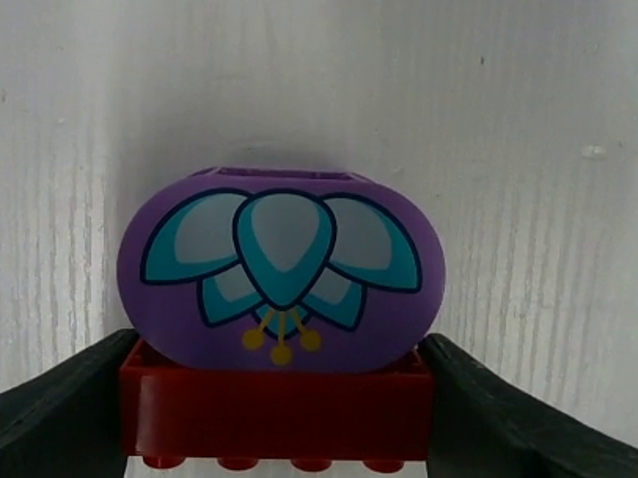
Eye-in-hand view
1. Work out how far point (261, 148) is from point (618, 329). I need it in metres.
roughly 0.102 m
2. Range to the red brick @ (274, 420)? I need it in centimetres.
roughly 11.9 cm
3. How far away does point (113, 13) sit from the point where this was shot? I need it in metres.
roughly 0.135 m
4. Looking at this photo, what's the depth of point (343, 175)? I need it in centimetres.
roughly 14.1 cm
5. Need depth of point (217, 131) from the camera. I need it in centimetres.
roughly 14.1 cm
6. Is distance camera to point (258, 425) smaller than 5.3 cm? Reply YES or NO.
NO
